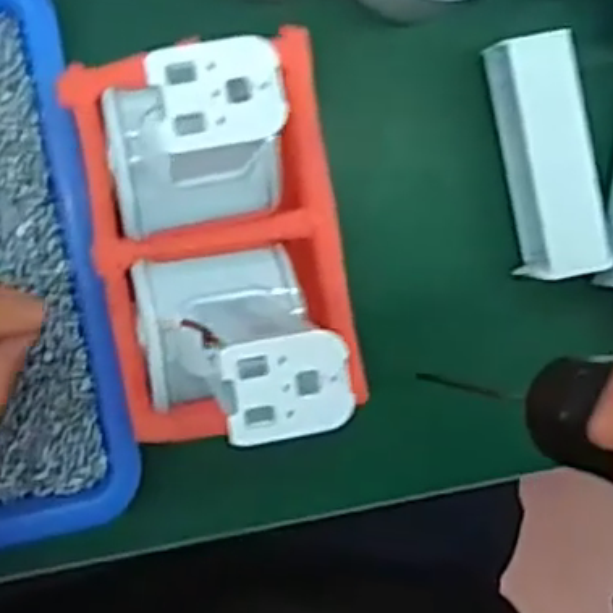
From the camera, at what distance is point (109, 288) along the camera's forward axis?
35.5 centimetres

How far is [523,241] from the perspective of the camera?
1.383 ft

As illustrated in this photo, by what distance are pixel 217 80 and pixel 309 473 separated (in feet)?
0.700

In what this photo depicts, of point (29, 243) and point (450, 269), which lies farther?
point (450, 269)

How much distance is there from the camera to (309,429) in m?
0.247

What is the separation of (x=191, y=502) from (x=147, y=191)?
13.5cm

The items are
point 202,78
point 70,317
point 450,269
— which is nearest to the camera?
point 202,78

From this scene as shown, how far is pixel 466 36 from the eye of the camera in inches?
16.17

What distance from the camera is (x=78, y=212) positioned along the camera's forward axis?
35.9cm

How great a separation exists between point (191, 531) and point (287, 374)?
0.172m

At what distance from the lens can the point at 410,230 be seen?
0.419 m

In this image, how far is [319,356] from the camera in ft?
0.803

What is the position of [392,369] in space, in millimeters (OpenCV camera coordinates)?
(36, 27, 414)

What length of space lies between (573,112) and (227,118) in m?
0.216

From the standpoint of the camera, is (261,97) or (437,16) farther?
(437,16)

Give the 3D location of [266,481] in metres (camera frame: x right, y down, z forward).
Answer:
(-0.017, 0.072, 0.400)

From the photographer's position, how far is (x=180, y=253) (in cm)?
35.9

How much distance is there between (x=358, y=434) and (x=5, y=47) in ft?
0.700

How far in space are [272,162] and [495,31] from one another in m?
0.141

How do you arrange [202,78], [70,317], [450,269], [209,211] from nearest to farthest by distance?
[202,78]
[209,211]
[70,317]
[450,269]

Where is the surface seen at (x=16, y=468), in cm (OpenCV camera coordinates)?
(-11.5, 6.4, 38.0)

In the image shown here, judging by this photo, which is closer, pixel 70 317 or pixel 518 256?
pixel 70 317

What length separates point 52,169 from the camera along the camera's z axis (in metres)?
0.368
